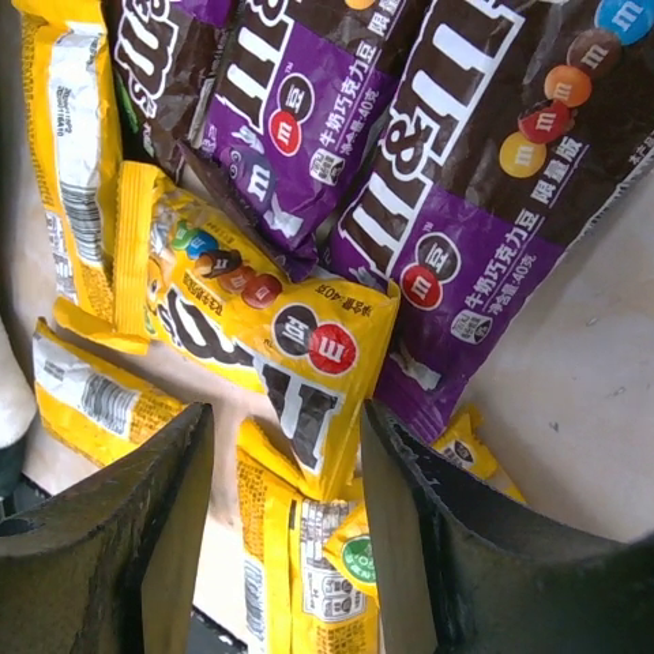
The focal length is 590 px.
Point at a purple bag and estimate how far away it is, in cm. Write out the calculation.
Position in the image: (500, 170)
Endpoints: (409, 62), (600, 215)
Size in pixels = sqrt((600 - 409)**2 + (215 - 62)**2) = 245 px
Physical size ~ 5.1 cm
Distance from the camera = focal length * physical size / size in pixels = 590 * 5.1 / 245 = 12.3 cm
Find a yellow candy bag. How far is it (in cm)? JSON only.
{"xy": [288, 337], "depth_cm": 14.7}
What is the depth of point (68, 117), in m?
0.196
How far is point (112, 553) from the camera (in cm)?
6.6
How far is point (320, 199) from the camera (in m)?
0.152
